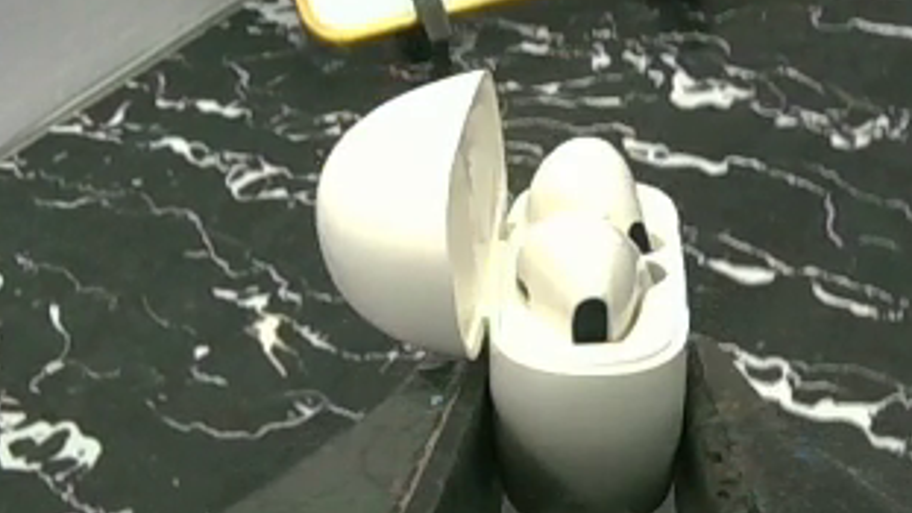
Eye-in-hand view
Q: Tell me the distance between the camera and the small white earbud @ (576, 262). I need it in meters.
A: 0.115
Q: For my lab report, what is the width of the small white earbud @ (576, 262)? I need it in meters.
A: 0.013
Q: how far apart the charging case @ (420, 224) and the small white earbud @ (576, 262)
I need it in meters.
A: 0.016
